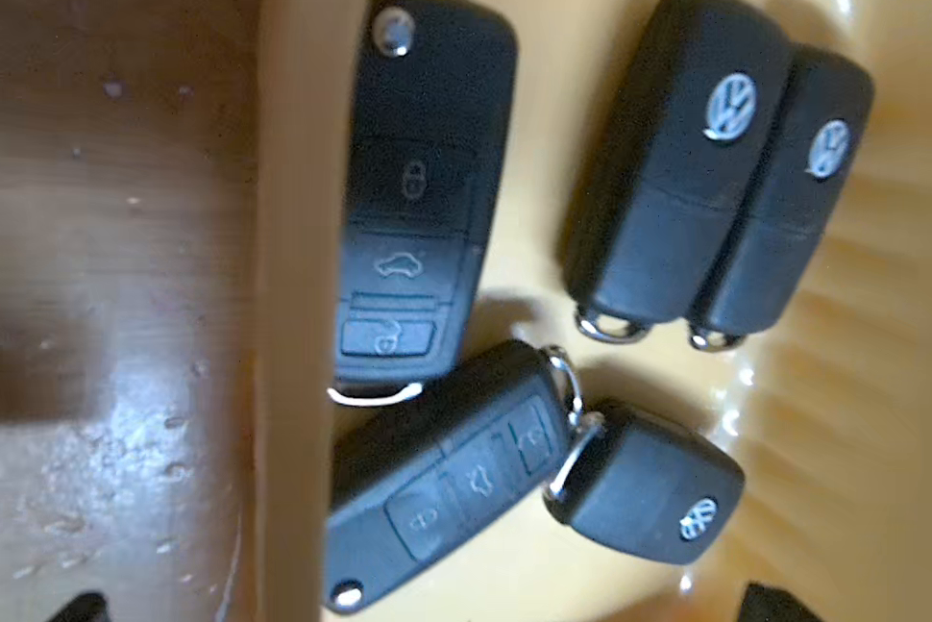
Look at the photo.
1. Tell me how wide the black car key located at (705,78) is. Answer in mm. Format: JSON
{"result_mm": 33}
